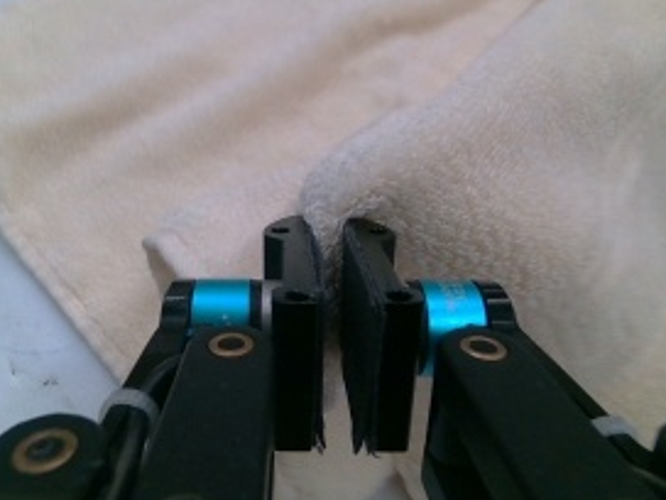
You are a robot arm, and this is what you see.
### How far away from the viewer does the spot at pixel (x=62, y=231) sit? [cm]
21cm

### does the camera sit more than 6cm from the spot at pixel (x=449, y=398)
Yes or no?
yes

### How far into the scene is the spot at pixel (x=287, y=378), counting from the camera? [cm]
8cm

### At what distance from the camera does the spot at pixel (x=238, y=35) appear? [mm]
280mm

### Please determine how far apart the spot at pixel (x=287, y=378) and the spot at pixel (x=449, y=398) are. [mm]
26mm

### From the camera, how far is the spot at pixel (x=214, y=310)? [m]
0.08m

